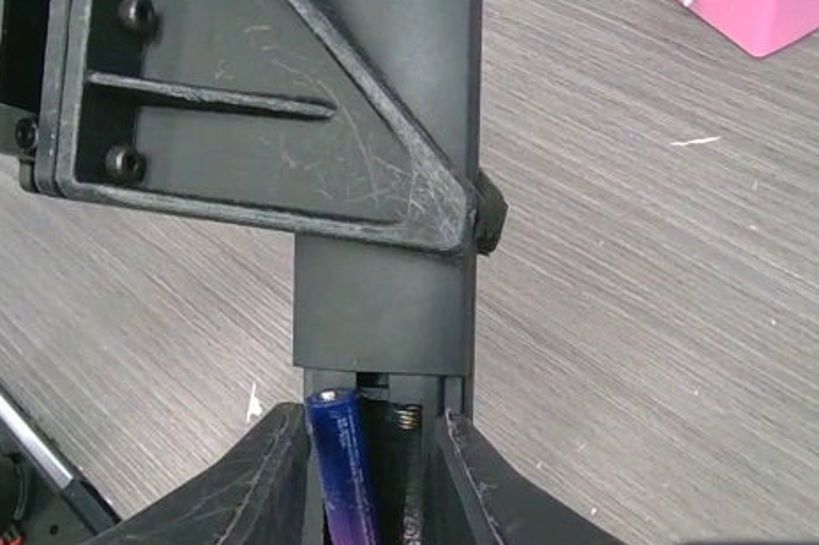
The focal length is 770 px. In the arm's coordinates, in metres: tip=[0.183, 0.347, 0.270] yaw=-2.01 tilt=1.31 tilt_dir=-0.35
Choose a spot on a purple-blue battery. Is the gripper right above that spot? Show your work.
Purple-blue battery: at (332, 415)
Going straight down, the gripper lands at: (383, 445)
Gap right in the picture ≈ -0.009 m
Gap up in the picture ≈ 0.005 m
Picture right, in the arm's axes = (cos(yaw), sin(yaw)) = (cos(-2.01), sin(-2.01)) = (-0.425, -0.905)
Picture up, in the arm's axes = (-sin(yaw), cos(yaw)) = (0.905, -0.425)
Move = gap right × picture right + gap up × picture up = -0.009 × (-0.425, -0.905) + 0.005 × (0.905, -0.425) = (0.008, 0.006) m
New position = tip + move = (0.183, 0.347) + (0.008, 0.006) = (0.191, 0.353) m
Distance to move = √(0.008² + 0.006²) = 0.010 m
Lined up (within 0.02 m)? 0.010 < 0.02, so yes
